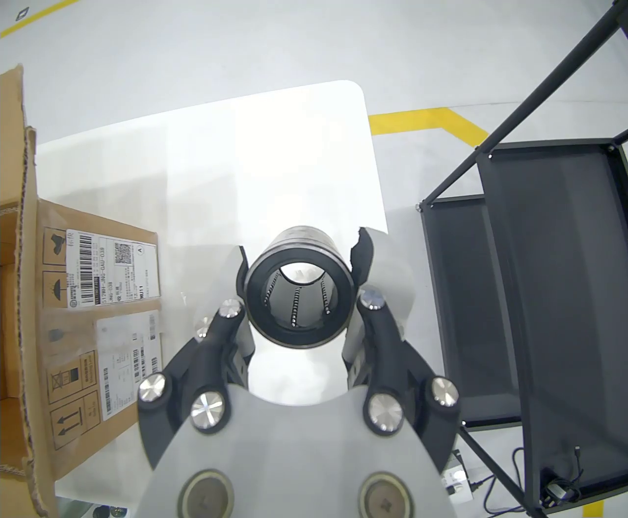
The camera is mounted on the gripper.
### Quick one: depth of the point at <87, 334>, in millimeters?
Roughly 214 mm.

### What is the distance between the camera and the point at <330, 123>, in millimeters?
Estimated at 324 mm.

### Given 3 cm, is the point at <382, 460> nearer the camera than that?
no

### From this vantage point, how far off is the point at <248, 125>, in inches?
Somewhere near 13.3 in.

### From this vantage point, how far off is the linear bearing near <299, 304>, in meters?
The depth is 0.128 m.

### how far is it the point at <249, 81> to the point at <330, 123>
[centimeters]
Somewhere around 98.5 cm.

